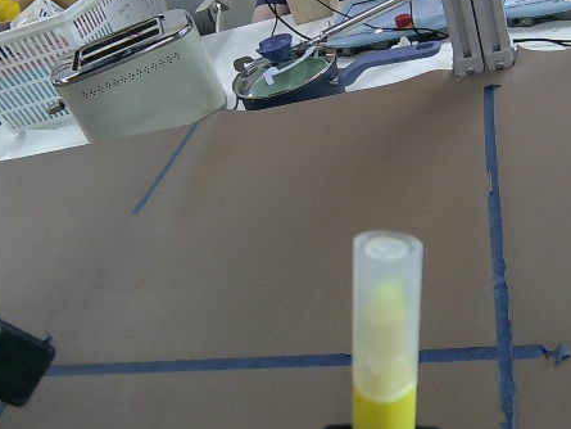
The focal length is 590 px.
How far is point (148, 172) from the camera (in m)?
0.753
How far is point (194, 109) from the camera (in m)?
1.009
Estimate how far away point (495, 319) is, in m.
0.400
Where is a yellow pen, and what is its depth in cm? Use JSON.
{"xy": [388, 257], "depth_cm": 12.9}
